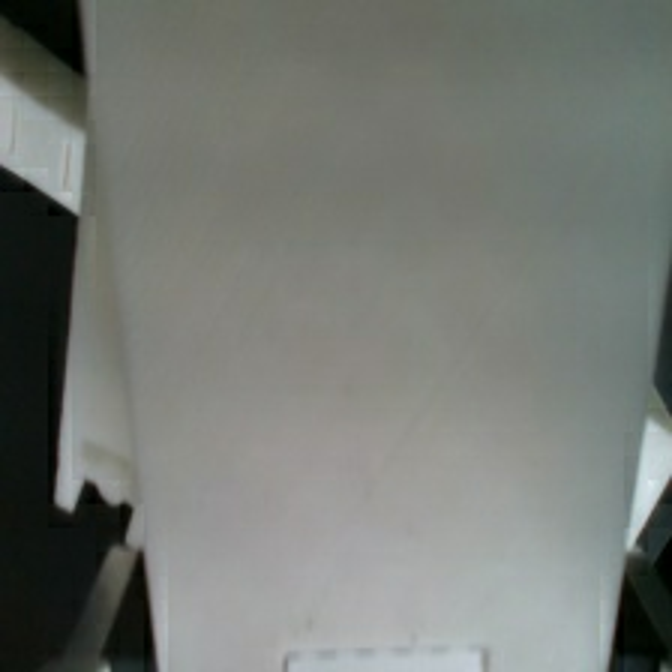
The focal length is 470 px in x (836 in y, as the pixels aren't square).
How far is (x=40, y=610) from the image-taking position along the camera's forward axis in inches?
11.51

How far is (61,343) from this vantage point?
239 mm

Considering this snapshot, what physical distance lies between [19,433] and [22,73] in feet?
0.39

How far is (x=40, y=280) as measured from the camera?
0.23 metres

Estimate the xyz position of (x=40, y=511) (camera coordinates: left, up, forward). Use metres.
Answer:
(0.170, -0.058, 0.270)

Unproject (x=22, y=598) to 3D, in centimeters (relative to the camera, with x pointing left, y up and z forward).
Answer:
(19.4, -9.2, 28.9)

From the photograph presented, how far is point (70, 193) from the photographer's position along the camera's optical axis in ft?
0.63

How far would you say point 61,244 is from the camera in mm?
224

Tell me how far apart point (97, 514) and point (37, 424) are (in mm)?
42

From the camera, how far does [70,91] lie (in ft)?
0.64

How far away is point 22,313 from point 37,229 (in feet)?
0.10

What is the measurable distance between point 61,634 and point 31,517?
0.179 feet

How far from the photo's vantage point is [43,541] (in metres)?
0.28

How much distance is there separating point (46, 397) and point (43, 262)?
4.5cm

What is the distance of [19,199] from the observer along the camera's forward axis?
0.712 feet

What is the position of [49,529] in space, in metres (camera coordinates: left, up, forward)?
(0.168, -0.064, 0.274)

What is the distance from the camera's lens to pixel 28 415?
251mm
